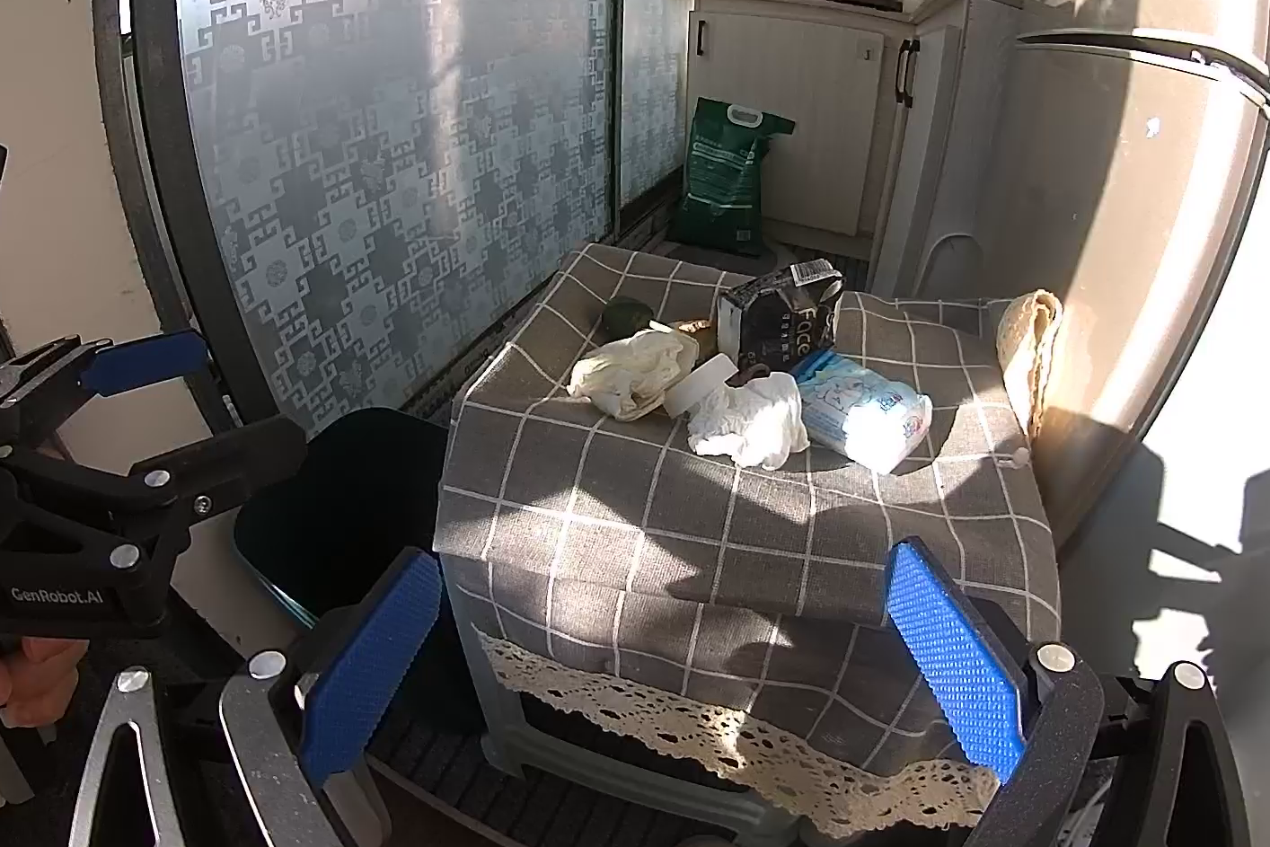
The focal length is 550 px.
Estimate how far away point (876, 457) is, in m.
0.241
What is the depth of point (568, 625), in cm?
22.3
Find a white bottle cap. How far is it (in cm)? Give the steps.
Location: (718, 369)
Opposite edges: (665, 408), (731, 360)
Size in pixels = √((731 − 665)² + (408 − 360)²) = 82 px
Actual size ≈ 3.9 cm
Distance from the camera = focal length × actual size / size in pixels = 550 × 3.9 / 82 = 26.2 cm
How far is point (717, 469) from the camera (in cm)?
22.6
